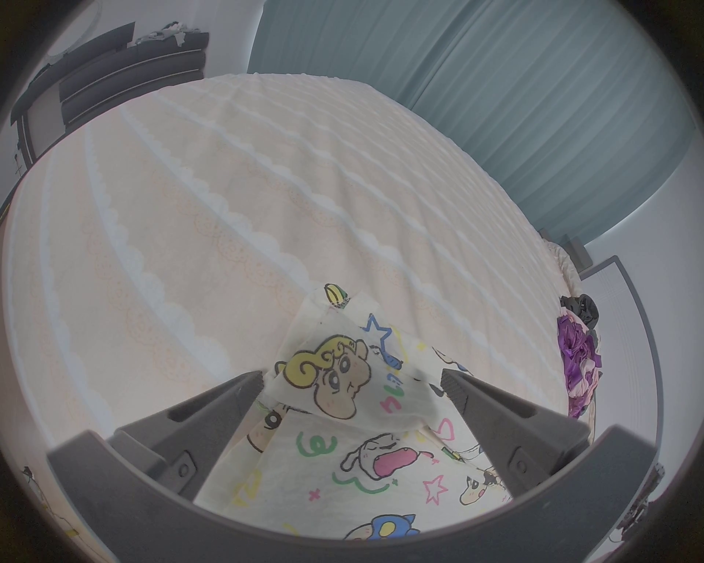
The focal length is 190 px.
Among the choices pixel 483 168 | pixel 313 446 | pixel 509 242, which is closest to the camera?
pixel 313 446

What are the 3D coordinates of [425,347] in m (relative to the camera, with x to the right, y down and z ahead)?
(0.059, 0.052, 0.141)

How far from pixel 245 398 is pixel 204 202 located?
0.146m

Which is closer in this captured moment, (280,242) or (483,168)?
(280,242)

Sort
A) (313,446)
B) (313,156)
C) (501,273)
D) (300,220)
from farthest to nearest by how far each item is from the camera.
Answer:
1. (501,273)
2. (313,156)
3. (300,220)
4. (313,446)

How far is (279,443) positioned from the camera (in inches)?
2.90

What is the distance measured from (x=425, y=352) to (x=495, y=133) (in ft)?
4.872

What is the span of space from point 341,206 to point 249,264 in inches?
4.25

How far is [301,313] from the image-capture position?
0.381ft

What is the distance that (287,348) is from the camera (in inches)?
4.11

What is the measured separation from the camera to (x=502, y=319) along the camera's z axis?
22.3 centimetres

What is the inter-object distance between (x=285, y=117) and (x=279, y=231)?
0.246m

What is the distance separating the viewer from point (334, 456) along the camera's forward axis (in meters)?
0.081

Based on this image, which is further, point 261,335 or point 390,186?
point 390,186

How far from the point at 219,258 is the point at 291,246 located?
0.052 meters

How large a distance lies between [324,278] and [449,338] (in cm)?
12.5

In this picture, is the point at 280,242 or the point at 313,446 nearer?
the point at 313,446

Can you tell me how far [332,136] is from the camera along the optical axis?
25.4cm

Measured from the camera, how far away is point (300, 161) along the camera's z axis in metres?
0.193

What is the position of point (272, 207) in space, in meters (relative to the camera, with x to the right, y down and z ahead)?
(-0.067, -0.063, 0.149)

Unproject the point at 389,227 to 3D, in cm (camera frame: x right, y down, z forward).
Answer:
(4.2, -5.7, 19.8)

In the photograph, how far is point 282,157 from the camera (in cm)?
18.5

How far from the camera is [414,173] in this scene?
1.011 feet
